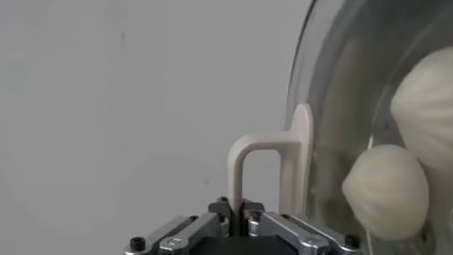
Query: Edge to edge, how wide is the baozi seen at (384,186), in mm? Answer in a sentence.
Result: The breadth of the baozi seen at (384,186) is about 63mm.
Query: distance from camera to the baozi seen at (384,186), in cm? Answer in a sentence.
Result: The camera sees the baozi seen at (384,186) at a depth of 26cm.
